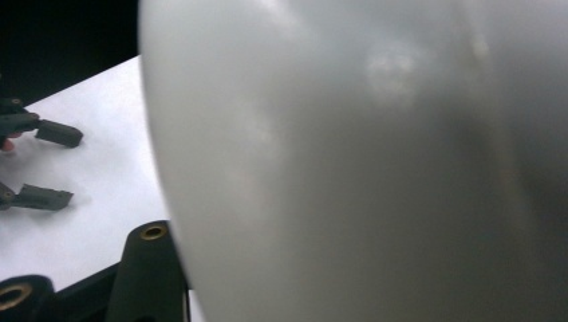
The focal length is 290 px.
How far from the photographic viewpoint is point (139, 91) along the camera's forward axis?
1.301 ft

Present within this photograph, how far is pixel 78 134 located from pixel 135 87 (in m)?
0.105

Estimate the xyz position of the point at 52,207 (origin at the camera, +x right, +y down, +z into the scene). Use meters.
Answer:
(-0.220, 0.045, 0.276)

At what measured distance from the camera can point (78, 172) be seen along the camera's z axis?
0.319 m

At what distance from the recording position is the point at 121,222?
0.933 feet

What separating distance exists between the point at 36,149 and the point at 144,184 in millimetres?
148

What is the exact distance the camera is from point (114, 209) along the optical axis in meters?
0.292

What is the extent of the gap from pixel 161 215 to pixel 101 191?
0.076 m

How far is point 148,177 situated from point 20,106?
0.153 meters

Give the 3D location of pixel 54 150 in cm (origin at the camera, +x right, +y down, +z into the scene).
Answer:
(-26.7, -1.1, 33.7)

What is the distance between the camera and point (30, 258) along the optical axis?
26.3 cm

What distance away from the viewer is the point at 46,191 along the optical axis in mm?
269

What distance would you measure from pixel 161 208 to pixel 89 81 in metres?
0.252

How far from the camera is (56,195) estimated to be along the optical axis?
27.4 centimetres

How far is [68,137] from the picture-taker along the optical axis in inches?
12.81

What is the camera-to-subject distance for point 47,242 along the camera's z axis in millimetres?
272

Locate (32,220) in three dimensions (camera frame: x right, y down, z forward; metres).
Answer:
(-0.247, 0.059, 0.285)
